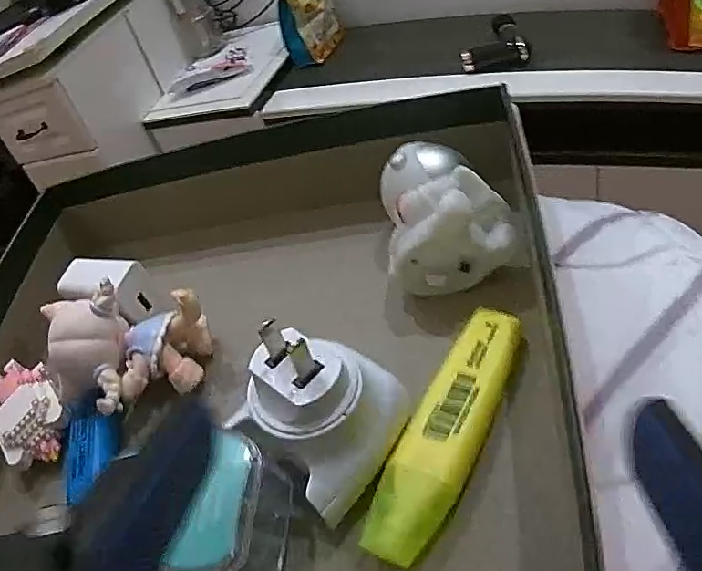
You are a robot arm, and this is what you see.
The distance between the camera and the spot at (351, 553) comes out to 18.1 centimetres.
The yellow marker at (444, 436) appears at a camera distance of 18.3 centimetres.
From the camera's viewpoint, the farther of the spot at (613, 45) and the spot at (454, 190) is the spot at (613, 45).
Looking at the spot at (12, 83) and the spot at (559, 474), the camera sits closer to the spot at (559, 474).
